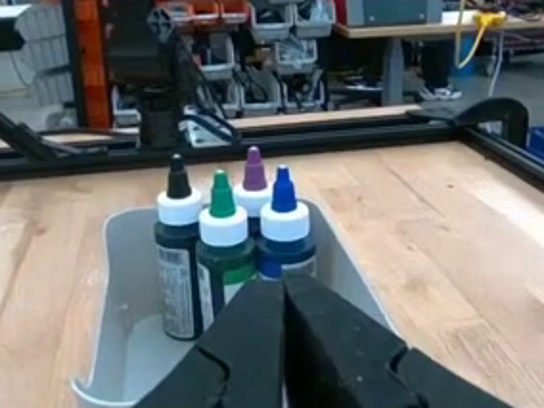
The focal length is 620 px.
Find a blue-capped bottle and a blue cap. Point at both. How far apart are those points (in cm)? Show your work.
Blue-capped bottle: at (286, 242), depth ≈ 34.6 cm
Blue cap: at (282, 190), depth ≈ 34.4 cm
Difference in the image plane ≈ 2.9 cm
Depth difference = 34.6 - 34.4 = 0.2 cm
Straight-line distance = √(difference in the image plane² + depth difference²) = √(2.9² + 0.2²) = 2.9 cm
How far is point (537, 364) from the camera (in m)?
0.365
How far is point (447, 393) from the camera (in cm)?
6.2
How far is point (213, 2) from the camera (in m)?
2.212
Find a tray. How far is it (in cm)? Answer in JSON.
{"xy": [136, 355], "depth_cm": 39.1}
